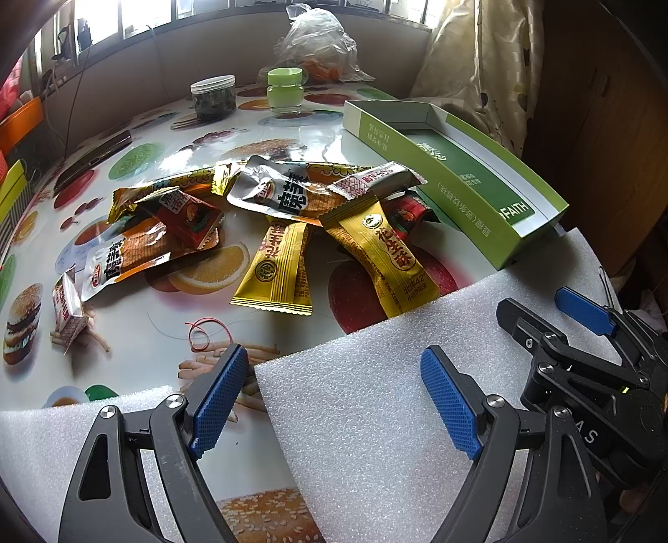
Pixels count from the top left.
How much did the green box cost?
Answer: I can't tell from the photo.
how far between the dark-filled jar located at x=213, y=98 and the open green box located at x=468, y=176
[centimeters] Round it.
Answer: 35 cm.
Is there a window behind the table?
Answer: Yes, there are bright windows behind the table.
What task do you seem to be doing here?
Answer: Probably packing snack packets into a box.
